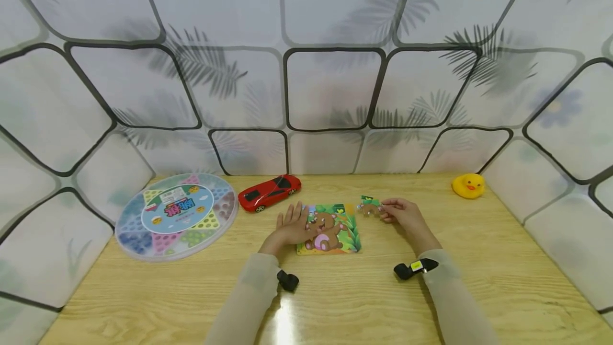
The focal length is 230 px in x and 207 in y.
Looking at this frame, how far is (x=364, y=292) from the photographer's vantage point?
0.451 m

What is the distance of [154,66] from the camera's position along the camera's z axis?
429 millimetres

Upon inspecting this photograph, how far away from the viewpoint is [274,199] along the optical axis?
0.590m

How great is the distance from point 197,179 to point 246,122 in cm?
24.8

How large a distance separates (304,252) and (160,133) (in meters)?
0.457

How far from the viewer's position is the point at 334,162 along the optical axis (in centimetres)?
64.3

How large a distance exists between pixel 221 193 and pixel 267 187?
12.6 cm

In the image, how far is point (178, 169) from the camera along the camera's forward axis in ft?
2.151

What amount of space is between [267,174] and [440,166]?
516 mm

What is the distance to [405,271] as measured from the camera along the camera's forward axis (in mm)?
449

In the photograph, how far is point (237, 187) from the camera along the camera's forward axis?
647 millimetres

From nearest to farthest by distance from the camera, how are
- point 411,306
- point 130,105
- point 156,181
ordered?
point 411,306 < point 130,105 < point 156,181

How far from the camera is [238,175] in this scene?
2.233ft

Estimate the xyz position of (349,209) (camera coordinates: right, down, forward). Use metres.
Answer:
(0.114, 0.108, 0.593)

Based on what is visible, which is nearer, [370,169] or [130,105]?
[130,105]

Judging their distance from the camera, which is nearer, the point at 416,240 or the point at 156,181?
the point at 416,240

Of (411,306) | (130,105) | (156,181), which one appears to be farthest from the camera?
(156,181)

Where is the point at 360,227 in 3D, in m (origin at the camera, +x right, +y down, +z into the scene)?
(0.132, 0.150, 0.559)

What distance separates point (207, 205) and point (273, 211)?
164 mm

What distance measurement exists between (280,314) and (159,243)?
30.9 cm

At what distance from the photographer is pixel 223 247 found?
50.6cm

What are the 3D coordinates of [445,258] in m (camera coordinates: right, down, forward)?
(0.260, 0.178, 0.428)
